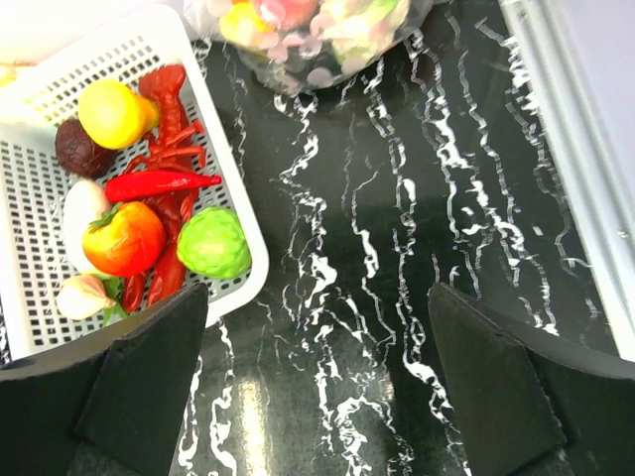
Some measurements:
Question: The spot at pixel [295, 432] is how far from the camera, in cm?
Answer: 39.2 cm.

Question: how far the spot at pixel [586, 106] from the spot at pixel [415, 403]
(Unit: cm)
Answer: 35.3 cm.

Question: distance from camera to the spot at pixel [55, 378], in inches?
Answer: 2.6 in.

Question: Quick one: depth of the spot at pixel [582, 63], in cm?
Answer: 41.1 cm.

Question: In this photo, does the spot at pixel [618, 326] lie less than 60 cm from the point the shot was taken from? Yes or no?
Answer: Yes.

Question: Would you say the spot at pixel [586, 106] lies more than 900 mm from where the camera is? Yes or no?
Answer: No.

